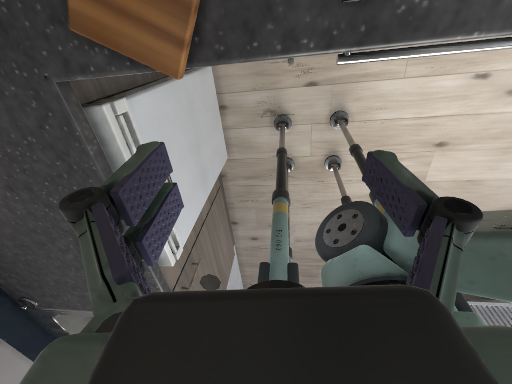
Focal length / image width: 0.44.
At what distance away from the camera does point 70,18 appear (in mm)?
333

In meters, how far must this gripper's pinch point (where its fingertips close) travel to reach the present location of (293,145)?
1.271

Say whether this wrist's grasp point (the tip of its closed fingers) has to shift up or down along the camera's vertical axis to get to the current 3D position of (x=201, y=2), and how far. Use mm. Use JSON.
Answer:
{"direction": "up", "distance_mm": 250}

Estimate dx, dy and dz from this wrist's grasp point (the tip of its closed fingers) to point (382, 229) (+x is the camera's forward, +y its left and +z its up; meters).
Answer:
(0.173, -0.158, -0.058)

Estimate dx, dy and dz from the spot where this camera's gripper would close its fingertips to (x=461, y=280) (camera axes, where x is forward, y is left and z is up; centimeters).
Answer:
(10.2, -19.8, -9.8)

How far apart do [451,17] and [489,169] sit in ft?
4.773

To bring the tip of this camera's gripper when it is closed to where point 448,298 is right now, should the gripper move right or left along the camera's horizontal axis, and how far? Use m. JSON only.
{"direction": "right", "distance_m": 0.044}

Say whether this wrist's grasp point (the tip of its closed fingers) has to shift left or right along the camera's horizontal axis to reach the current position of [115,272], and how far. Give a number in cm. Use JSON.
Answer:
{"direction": "left", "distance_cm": 4.1}

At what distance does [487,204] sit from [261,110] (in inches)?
58.15

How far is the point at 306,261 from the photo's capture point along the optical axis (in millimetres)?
1885

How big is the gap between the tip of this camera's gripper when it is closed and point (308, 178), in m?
1.375

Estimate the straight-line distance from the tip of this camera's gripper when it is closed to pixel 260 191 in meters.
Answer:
1.430

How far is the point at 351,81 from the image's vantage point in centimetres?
114.4

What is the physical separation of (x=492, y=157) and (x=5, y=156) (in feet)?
6.477

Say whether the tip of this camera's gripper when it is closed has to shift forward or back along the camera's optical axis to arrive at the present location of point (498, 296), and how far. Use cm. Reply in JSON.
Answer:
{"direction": "forward", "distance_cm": 8.0}

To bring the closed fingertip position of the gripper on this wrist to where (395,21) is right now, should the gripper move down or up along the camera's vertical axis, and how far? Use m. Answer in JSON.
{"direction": "up", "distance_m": 0.215}

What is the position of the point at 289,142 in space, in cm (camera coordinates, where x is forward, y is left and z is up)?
(135.1, -19.3, 28.5)

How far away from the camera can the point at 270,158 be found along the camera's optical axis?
1.421m

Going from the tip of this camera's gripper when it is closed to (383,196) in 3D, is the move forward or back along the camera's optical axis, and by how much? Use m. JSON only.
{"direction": "back", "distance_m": 0.018}

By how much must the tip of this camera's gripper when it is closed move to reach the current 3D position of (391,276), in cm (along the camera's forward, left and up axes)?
(11.3, -13.5, -9.8)
